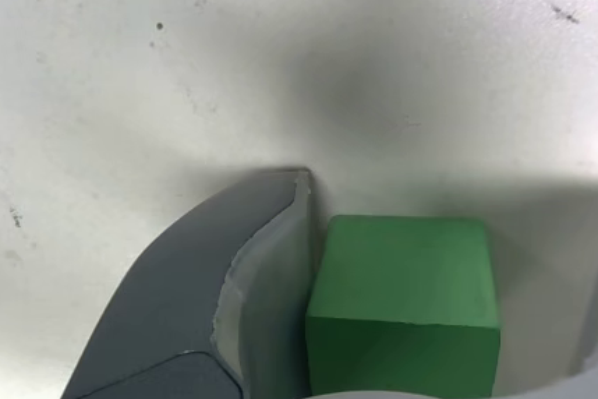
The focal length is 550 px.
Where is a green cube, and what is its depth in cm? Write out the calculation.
Position in the image: (403, 307)
Edges: (310, 305), (497, 309)
Apparent size = √((497 − 310)² + (309 − 305)²) = 187 px
Physical size ≈ 3.9 cm
Depth = focal length × physical size ÷ apparent size = 550 × 3.9 ÷ 187 = 11.5 cm
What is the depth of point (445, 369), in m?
0.115
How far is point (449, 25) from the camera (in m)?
0.114
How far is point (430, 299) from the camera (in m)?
0.116
